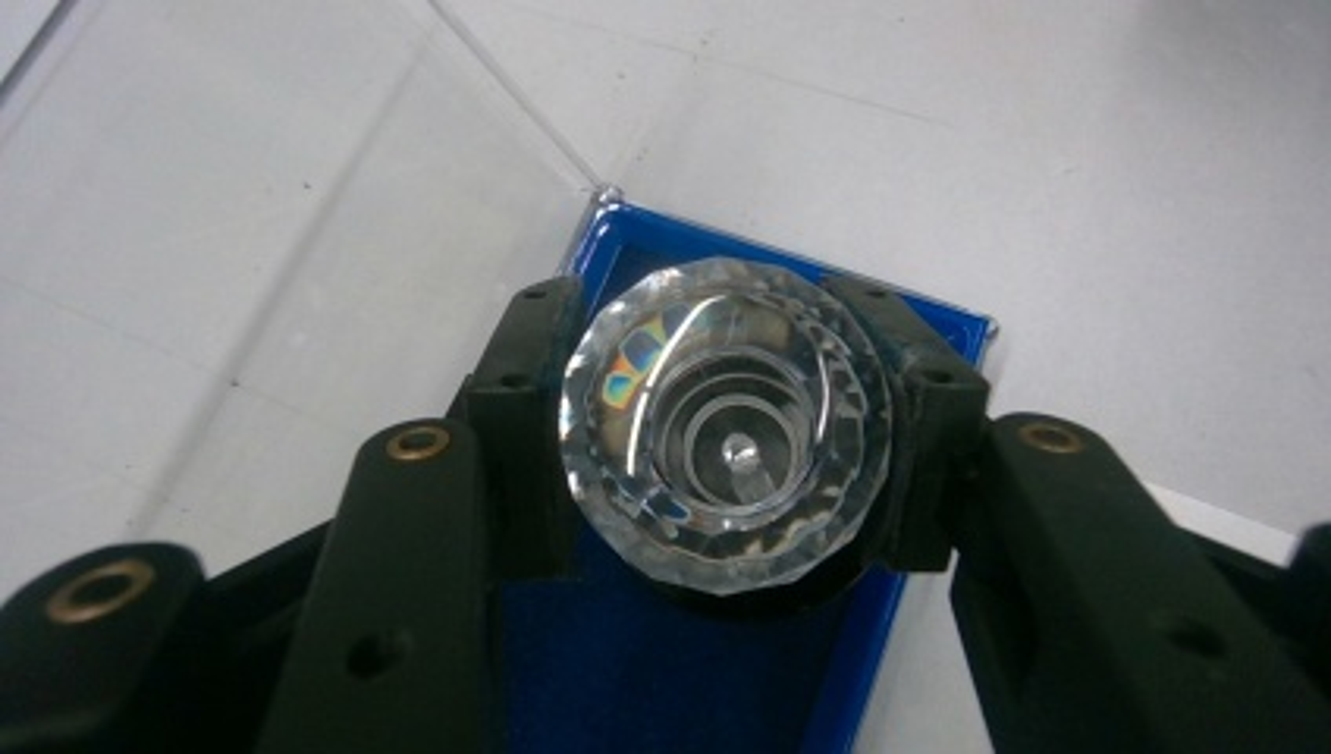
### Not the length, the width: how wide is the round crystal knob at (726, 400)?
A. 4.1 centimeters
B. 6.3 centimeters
A. 4.1 centimeters

